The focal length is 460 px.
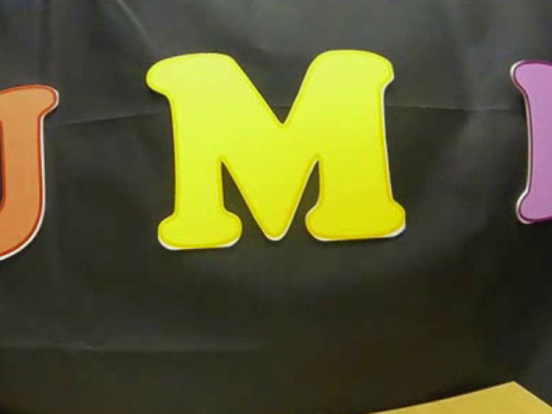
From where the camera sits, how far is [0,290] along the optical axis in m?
0.536

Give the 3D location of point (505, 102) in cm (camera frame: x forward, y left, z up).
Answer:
(62.7, -36.9, 19.0)

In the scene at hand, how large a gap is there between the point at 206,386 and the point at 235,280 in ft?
0.610

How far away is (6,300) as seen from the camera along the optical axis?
537mm

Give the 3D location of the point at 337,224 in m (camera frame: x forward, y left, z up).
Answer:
(0.580, -0.081, -0.025)

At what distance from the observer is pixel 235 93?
562mm

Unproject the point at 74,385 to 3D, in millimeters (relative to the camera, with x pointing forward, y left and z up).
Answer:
(554, 285, -295)

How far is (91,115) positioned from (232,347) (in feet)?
1.334

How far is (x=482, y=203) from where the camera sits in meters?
0.618

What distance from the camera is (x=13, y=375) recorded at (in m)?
0.540

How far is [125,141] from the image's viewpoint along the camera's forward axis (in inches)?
21.75

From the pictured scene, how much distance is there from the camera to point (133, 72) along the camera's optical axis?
1.815 feet

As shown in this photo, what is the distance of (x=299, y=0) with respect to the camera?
0.591 metres

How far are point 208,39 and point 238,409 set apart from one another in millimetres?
595

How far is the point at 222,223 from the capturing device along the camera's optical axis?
561 mm

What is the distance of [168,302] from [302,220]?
21.5cm

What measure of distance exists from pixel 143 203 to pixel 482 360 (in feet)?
2.005

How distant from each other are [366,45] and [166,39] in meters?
0.279
